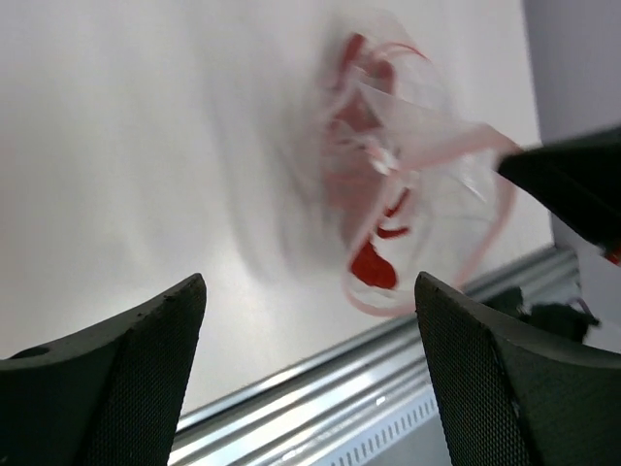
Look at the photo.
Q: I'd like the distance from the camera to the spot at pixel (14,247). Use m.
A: ~0.275 m
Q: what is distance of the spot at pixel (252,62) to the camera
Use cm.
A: ~37.8 cm
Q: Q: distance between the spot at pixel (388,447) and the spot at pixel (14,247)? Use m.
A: ~0.458 m
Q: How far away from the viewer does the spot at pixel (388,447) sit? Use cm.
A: ~47.4 cm
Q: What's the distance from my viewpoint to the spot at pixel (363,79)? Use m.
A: ~0.442 m
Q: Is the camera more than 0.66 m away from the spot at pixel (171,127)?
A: nope
